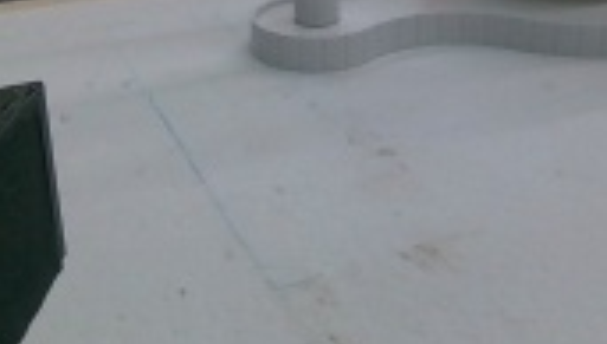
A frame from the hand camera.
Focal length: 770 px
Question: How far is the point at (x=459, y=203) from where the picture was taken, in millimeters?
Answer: roughly 240 millimeters

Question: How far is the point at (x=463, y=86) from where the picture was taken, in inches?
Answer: roughly 12.2 inches

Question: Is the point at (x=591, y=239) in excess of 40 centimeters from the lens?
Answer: no

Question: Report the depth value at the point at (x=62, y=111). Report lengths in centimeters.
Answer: roughly 30.3 centimeters

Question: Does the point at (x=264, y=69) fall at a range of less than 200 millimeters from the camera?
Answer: no

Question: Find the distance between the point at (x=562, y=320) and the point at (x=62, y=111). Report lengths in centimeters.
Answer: roughly 20.1 centimeters

